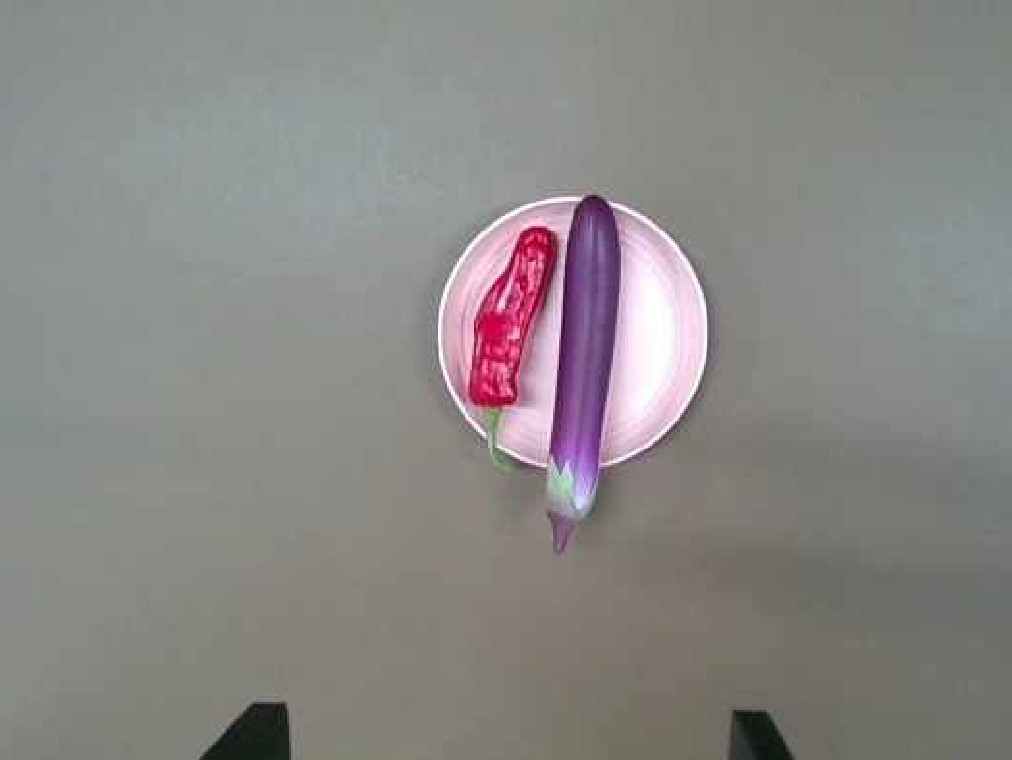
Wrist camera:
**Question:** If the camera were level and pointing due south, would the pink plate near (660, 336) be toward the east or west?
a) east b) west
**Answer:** b) west

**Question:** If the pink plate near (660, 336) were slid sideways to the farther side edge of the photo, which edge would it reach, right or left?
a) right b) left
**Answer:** b) left

